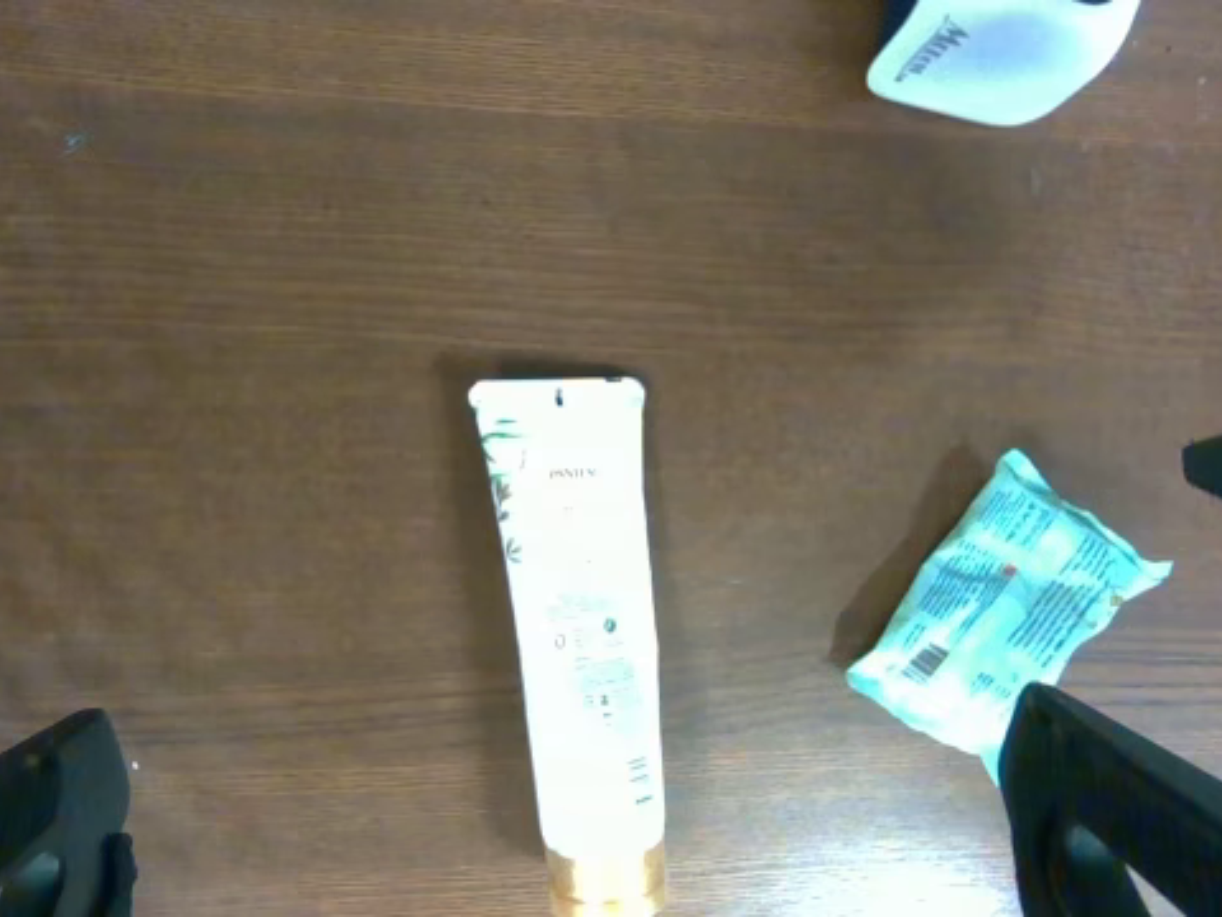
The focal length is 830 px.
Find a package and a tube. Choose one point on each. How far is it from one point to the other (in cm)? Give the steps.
Package: at (1032, 574), depth ≈ 35.5 cm
Tube: at (561, 424), depth ≈ 34.1 cm
Difference across the image ≈ 21.4 cm
Depth difference = 35.5 - 34.1 = 1.4 cm
Distance = √(difference across the image² + depth difference²) = √(21.4² + 1.4²) = 21.4 cm
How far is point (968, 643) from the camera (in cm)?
35.5
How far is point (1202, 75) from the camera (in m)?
0.409
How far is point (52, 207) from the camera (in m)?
0.335
